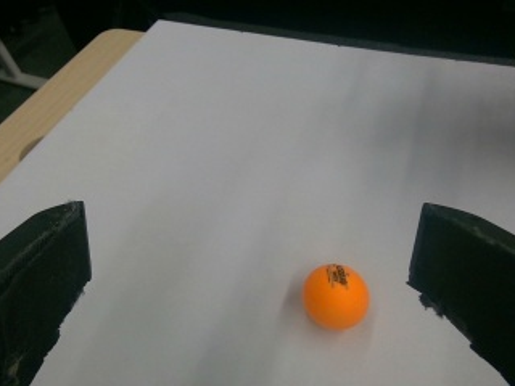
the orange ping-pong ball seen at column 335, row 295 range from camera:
20 centimetres
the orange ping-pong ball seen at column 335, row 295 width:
4 centimetres
